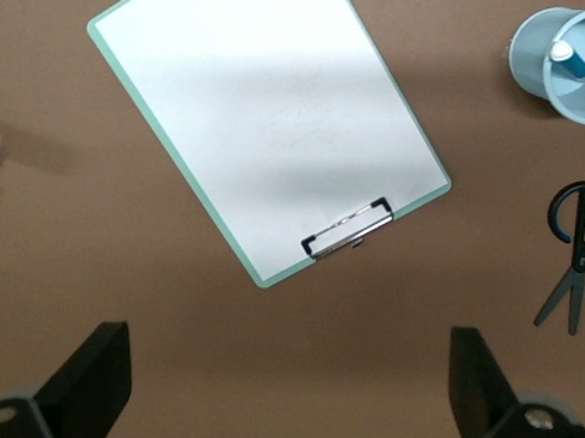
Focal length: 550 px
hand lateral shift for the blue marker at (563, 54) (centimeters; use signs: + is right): +17.8
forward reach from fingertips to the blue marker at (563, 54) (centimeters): 23.2
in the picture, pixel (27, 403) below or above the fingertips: below
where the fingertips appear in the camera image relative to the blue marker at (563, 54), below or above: below
